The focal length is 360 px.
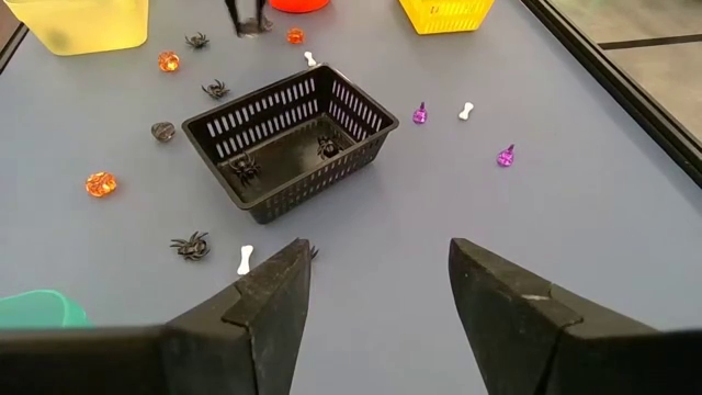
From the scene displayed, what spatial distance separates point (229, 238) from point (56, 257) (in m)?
0.136

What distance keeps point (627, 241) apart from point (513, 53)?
0.939ft

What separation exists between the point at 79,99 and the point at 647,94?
640 millimetres

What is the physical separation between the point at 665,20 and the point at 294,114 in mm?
2965

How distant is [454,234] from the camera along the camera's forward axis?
309mm

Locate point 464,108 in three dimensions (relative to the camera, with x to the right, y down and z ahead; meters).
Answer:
(0.133, -0.100, 0.408)

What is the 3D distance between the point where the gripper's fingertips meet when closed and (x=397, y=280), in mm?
182

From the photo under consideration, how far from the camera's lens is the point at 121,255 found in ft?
0.940

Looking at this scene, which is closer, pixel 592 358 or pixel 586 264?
pixel 592 358

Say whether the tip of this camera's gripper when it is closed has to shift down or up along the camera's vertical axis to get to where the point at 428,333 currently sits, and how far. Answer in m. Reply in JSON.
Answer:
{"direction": "down", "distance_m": 0.080}

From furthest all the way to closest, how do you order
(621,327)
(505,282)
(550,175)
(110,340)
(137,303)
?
(550,175), (137,303), (505,282), (621,327), (110,340)

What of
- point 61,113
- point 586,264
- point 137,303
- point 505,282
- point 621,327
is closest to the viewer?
point 621,327

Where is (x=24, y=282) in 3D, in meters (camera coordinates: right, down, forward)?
(-0.246, 0.066, 0.270)

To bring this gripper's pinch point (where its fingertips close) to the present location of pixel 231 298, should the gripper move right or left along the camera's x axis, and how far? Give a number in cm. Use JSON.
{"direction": "left", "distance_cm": 3.3}

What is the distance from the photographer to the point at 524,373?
0.232ft

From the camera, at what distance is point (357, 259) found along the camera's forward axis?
0.958 ft

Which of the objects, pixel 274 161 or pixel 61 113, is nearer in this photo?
pixel 274 161

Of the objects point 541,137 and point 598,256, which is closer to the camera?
point 598,256

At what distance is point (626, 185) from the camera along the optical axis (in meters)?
0.347

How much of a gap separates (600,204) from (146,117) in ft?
1.521

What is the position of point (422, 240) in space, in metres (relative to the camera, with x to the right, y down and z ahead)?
(0.063, 0.038, 0.305)

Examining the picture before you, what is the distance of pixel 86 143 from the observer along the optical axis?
357 millimetres

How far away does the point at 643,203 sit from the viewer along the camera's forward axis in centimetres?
33.5

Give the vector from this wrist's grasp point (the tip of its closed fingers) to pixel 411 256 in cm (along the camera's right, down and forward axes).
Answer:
(4.2, 3.1, 18.7)

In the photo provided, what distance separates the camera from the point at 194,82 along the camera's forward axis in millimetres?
419

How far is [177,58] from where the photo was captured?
43.0 centimetres

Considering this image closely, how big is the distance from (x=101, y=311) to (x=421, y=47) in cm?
45.3
